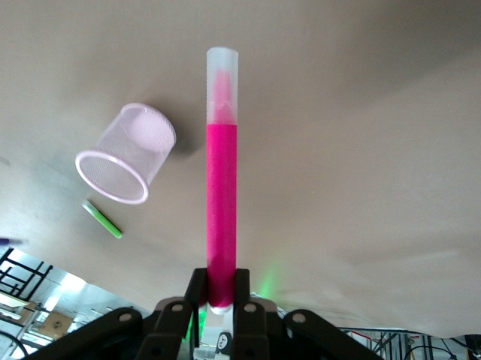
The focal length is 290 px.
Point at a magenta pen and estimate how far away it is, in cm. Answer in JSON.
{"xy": [222, 59], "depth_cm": 13.2}
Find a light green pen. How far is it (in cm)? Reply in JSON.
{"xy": [95, 213], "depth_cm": 63.8}
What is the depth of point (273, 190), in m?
0.433
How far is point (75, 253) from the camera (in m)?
0.931
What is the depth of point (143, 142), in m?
0.362
